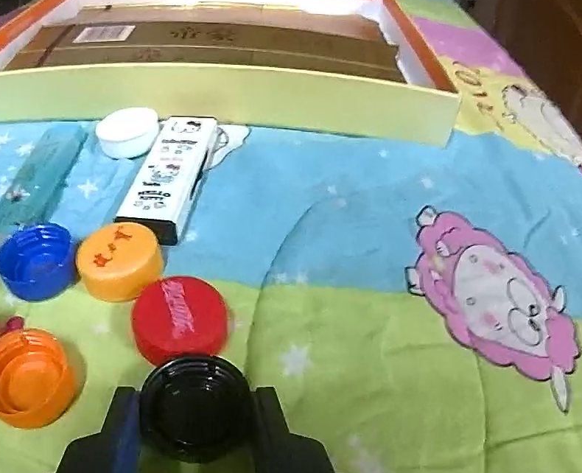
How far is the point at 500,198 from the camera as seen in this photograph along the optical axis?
217 millimetres

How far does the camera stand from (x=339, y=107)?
0.737 ft

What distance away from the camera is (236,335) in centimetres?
14.3

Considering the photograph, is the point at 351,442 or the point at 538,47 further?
the point at 538,47

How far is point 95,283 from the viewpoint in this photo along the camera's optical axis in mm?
142

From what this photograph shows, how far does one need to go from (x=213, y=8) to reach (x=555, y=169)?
0.307 meters

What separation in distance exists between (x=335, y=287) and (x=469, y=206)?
0.295 ft

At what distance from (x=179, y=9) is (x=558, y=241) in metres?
0.350

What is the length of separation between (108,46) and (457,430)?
0.315 meters

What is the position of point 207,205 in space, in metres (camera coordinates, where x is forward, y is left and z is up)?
(0.185, 0.034, 0.013)

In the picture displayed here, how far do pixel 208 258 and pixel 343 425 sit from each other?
77mm

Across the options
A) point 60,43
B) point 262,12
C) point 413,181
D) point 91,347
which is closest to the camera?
point 91,347

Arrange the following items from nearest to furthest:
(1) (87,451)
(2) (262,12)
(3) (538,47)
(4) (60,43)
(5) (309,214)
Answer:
(1) (87,451), (5) (309,214), (4) (60,43), (2) (262,12), (3) (538,47)

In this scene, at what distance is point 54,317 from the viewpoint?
13.9 centimetres

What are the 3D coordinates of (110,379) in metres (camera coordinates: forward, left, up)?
(0.126, 0.054, -0.043)

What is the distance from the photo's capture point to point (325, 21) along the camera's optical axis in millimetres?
364

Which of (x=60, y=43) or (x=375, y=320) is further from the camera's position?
(x=60, y=43)

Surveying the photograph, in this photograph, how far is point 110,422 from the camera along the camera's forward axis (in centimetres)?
9.3

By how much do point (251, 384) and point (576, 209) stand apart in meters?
0.210

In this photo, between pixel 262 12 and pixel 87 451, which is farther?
pixel 262 12

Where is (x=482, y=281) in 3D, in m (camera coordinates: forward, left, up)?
(0.174, -0.079, -0.016)

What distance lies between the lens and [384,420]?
0.128 metres

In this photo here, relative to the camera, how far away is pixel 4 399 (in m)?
0.110
